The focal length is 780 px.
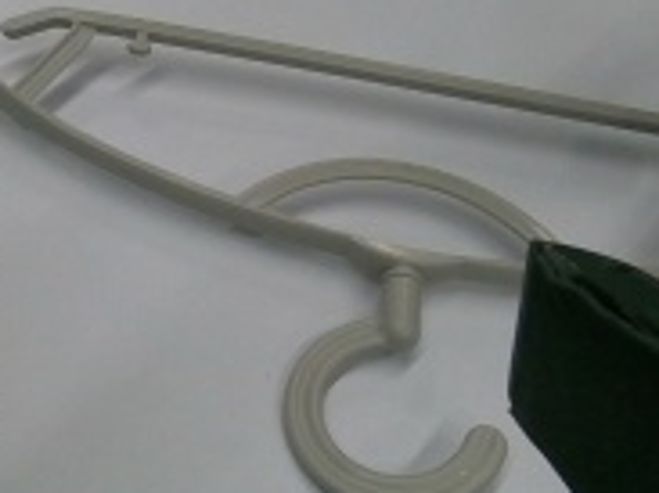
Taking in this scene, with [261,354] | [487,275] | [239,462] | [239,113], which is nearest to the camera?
[239,462]

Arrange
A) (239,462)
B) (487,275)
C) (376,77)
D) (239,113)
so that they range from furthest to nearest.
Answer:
(376,77), (239,113), (487,275), (239,462)

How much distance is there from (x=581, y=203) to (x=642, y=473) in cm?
25.6

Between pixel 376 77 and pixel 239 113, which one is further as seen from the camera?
pixel 376 77

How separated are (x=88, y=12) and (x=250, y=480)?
0.746ft

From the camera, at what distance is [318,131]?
0.33 meters

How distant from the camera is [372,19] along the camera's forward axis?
1.280 feet

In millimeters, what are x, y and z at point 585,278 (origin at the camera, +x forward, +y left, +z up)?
(93, -27, -4)

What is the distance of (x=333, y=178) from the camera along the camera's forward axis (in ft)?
1.02

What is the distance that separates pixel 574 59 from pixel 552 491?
8.81 inches

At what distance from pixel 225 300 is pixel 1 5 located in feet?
0.65

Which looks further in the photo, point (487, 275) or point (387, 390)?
point (487, 275)

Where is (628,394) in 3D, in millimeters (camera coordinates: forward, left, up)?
(85, -29, -15)

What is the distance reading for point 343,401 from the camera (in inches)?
9.76

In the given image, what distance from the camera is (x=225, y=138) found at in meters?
0.32

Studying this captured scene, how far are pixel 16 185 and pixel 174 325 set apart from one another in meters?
0.09

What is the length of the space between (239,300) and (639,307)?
0.19m

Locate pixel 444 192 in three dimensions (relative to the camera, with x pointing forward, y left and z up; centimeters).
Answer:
(31.8, -4.2, 2.1)

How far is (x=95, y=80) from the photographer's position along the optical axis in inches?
12.77

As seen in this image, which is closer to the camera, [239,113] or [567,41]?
[239,113]

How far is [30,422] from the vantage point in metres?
0.22

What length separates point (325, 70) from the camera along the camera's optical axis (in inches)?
13.78

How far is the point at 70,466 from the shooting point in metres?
0.21
